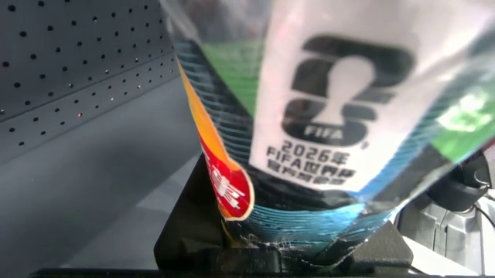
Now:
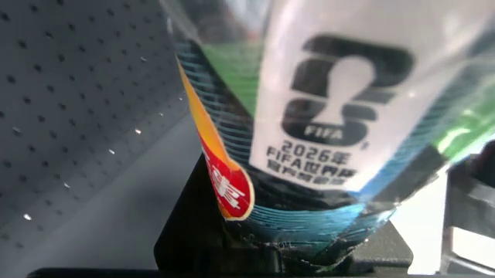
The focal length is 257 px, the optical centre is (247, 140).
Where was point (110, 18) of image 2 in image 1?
out of view
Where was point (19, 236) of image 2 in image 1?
out of view
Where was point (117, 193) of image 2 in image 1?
[89, 137]
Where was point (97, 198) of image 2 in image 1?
[66, 137]
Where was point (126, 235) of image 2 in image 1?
[92, 179]
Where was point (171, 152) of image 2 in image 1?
[154, 109]
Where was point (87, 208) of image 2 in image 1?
[53, 145]
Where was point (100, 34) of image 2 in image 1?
out of view
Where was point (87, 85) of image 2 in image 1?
[83, 11]
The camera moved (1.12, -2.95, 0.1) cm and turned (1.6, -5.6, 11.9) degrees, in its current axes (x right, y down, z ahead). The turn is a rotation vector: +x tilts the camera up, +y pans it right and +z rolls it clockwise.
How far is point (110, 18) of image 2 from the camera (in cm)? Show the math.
In image 1: out of view, so can't triangulate
Depth by eye ~ 28.8 cm
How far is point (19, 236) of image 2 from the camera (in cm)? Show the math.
In image 1: out of view, so can't triangulate
Depth by eye ~ 27.8 cm
